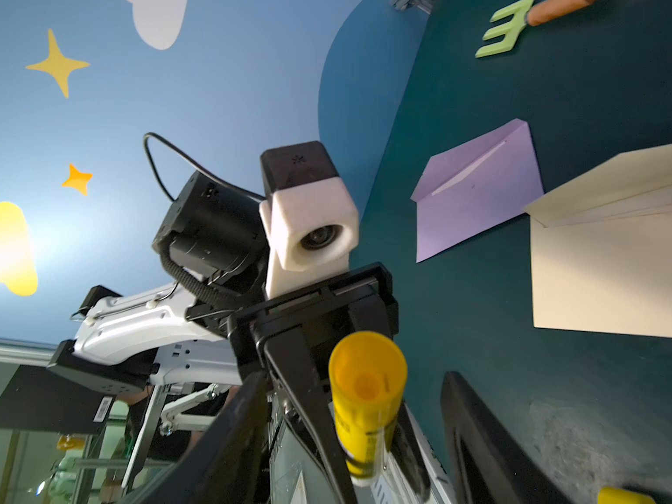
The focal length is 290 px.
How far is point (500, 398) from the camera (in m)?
0.302
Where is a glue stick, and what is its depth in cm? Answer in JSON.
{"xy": [366, 366], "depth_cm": 9.9}
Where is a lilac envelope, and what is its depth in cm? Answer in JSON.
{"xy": [477, 185], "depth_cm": 41.0}
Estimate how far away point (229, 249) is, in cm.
21.7
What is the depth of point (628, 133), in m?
0.262
